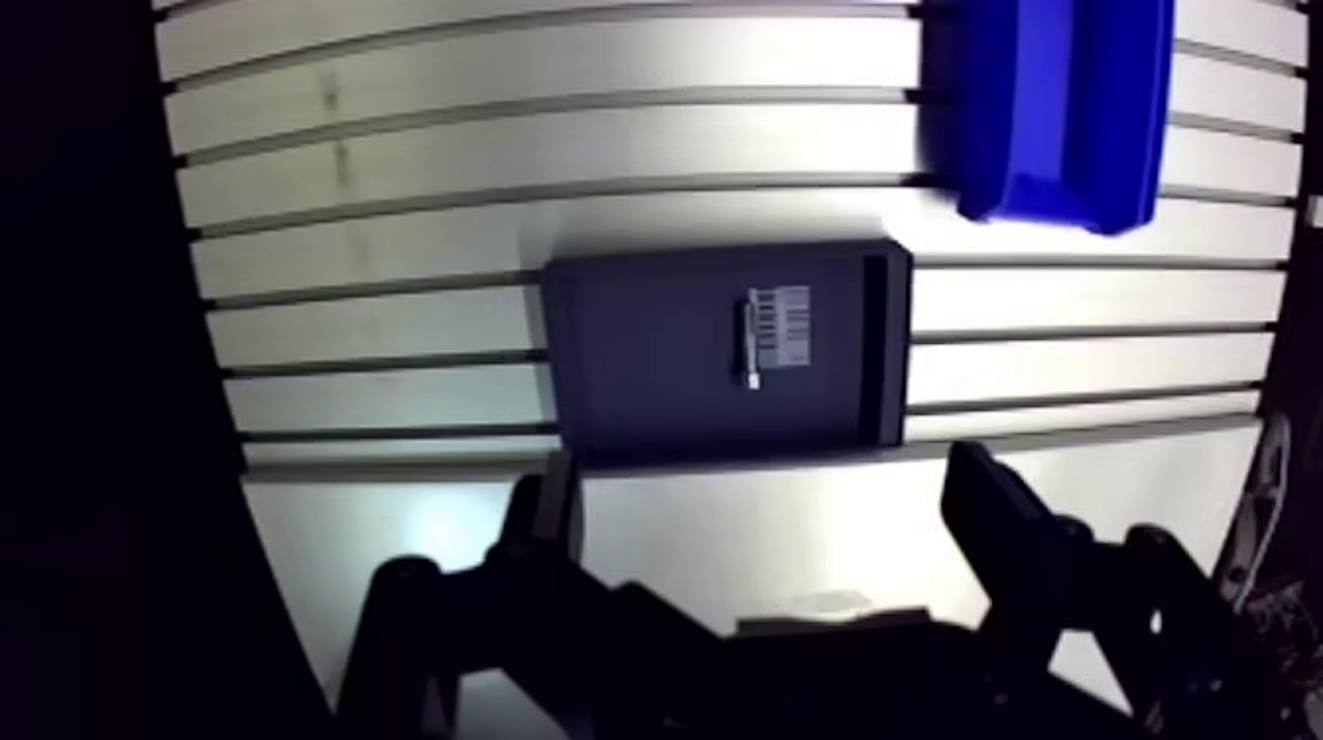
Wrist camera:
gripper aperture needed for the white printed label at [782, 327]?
1.3 inches
